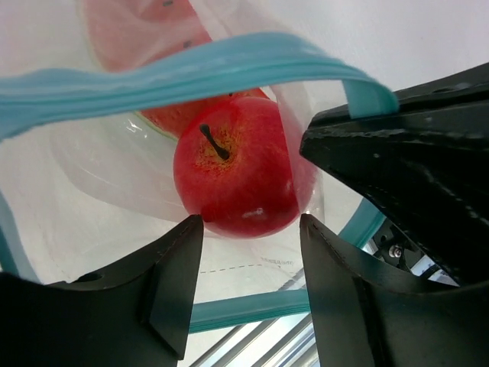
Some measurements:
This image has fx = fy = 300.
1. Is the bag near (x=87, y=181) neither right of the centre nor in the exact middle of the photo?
yes
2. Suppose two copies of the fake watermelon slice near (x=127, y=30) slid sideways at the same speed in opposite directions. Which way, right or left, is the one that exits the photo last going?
right
